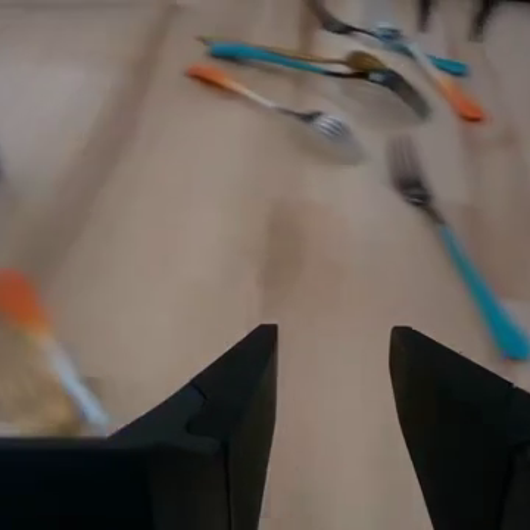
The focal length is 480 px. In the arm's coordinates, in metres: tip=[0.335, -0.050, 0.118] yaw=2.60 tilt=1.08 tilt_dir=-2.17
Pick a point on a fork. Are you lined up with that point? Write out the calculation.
Fork: at (511, 340)
Where the gripper would land if lowered straight down: (290, 509)
Error right in the image ≈ 0.119 m
Error up in the image ≈ 0.087 m
Image right, in the arm's axes = (cos(yaw), sin(yaw)) = (cos(2.60), sin(2.60)) = (-0.857, 0.516)
Image up, in the arm's axes = (-sin(yaw), cos(yaw)) = (-0.516, -0.857)
Move = error right × image right + error up × image up = 0.119 × (-0.857, 0.516) + 0.087 × (-0.516, -0.857) = (-0.147, -0.013) m
Target = tip + move = (0.335, -0.050) + (-0.147, -0.013) = (0.188, -0.063) m
Length of the move = √((-0.147)² + (-0.013)²) = 0.148 m
Lined up (within 0.02 m)? 0.148 ≥ 0.02, so no
